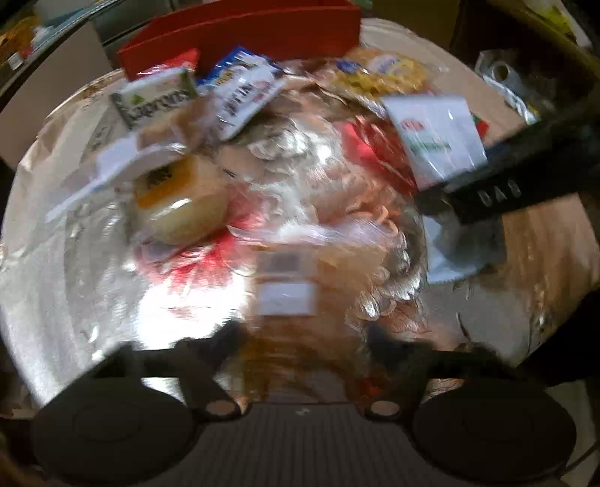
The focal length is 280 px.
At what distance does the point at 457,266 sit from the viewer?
15.7 cm

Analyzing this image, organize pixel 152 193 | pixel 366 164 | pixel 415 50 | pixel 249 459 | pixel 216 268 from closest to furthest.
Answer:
pixel 249 459 < pixel 152 193 < pixel 216 268 < pixel 366 164 < pixel 415 50

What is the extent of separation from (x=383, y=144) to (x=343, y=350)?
0.523 feet

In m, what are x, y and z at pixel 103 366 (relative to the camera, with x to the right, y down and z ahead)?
(-0.066, 0.035, 0.071)

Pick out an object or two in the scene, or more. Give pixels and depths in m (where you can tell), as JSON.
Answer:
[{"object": "white pouch", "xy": [438, 142], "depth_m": 0.161}, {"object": "carton", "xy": [157, 97], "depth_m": 0.182}, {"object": "clear-wrapped brown pastry pack", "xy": [288, 299]}, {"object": "bun", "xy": [180, 209], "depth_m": 0.143}, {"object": "silvery cloth", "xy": [93, 262], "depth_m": 0.169}, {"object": "red box", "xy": [244, 33], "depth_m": 0.224}]

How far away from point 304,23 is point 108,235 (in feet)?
0.914

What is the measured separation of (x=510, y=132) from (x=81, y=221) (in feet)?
1.435

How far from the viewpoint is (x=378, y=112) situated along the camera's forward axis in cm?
20.9

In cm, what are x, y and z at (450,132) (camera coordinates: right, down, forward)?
(10.3, -8.9, 15.9)

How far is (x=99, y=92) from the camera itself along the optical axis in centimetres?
28.6

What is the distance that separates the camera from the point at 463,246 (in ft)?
0.503

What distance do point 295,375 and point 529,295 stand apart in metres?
0.183

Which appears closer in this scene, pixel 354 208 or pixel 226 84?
pixel 354 208

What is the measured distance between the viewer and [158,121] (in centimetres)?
11.5

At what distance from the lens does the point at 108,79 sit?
28.7 cm

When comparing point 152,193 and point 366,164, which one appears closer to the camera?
point 152,193

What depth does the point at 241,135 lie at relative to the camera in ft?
0.683

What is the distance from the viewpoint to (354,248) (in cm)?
17.1
